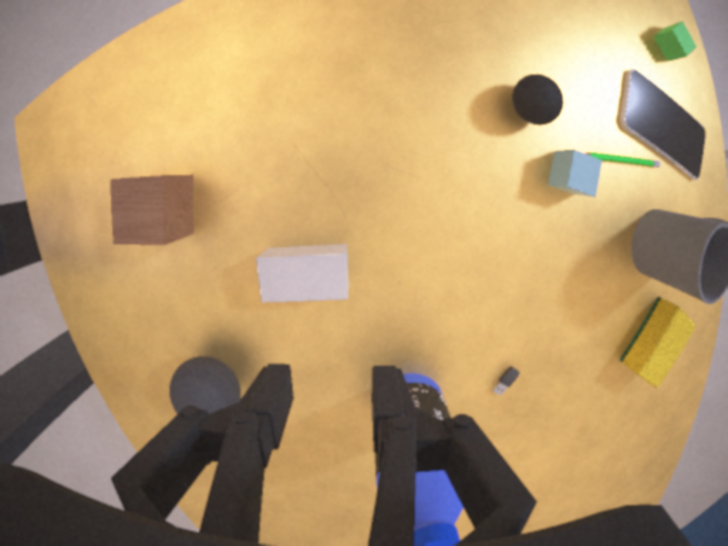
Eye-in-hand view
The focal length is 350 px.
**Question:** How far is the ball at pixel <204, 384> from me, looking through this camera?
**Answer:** 25.0 cm.

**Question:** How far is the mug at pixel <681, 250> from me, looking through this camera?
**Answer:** 21.1 cm.

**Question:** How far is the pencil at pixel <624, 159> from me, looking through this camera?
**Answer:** 25.2 cm.

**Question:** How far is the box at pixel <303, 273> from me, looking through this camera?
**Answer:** 24.5 cm.

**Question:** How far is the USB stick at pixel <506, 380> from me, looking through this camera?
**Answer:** 30.8 cm.

